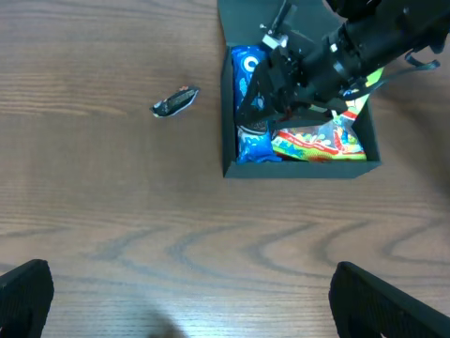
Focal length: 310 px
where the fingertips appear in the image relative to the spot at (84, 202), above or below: below
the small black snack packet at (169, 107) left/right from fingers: left by 1.2 in
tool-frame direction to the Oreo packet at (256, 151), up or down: down
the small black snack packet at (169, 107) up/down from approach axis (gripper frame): down by 2.0 in
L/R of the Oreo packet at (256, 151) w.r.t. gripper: right
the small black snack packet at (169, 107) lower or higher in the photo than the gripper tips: higher
